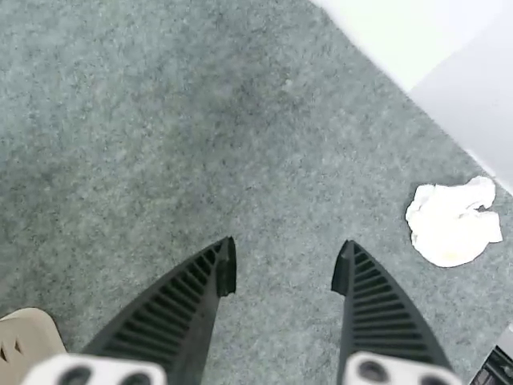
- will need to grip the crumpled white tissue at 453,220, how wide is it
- The crumpled white tissue at 453,220 has a width of 2.9 in.
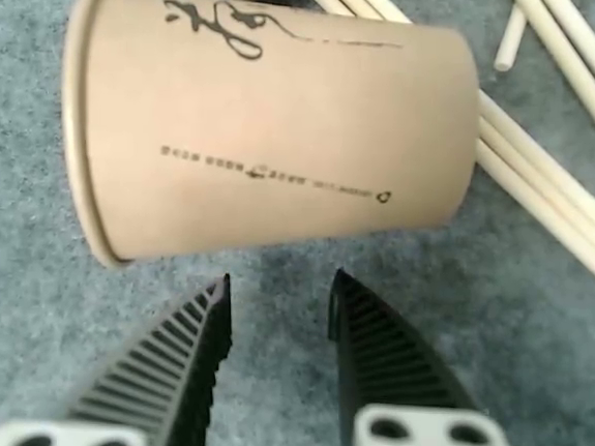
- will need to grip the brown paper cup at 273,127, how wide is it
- The brown paper cup at 273,127 has a width of 2.1 in.
